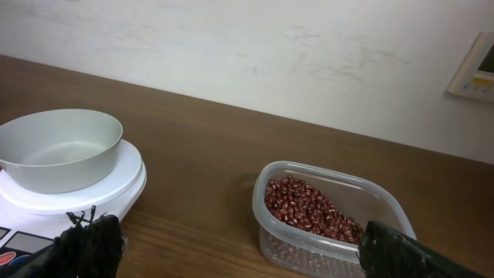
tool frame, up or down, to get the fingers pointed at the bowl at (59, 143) In the gripper's own frame, pointing straight at the bowl at (59, 143) requires the gripper to move down.
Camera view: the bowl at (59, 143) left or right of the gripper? To center on the bowl at (59, 143), the arm must translate left.
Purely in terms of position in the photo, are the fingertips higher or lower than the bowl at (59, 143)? The fingertips are lower in the photo.
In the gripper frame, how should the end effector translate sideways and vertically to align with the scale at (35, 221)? To line the gripper up with the scale at (35, 221) in its own frame, it should move 21cm left and 10cm down.
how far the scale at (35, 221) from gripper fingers The scale at (35, 221) lies roughly 26cm from the fingertips.
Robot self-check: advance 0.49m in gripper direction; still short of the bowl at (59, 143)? nope
